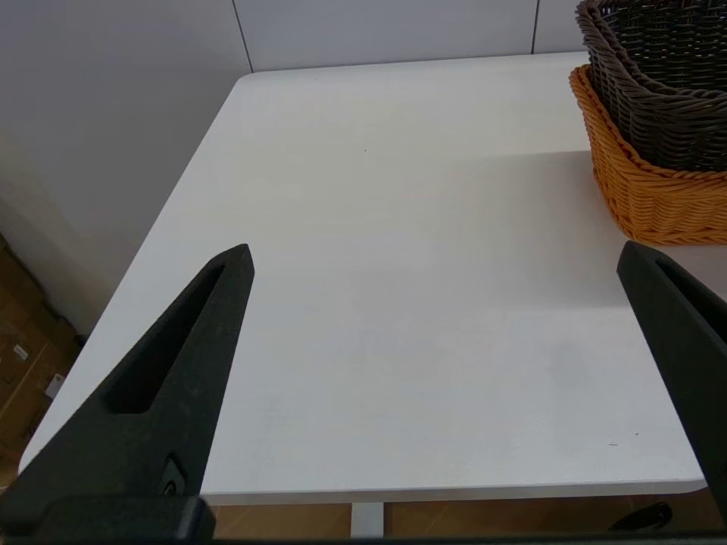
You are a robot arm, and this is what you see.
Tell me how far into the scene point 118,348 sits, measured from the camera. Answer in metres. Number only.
0.361
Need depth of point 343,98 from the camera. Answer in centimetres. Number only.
61.9
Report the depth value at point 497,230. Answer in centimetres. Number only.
41.5
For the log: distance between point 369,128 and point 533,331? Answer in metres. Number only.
0.324
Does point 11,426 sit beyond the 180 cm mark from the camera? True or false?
False
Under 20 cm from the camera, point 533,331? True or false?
False
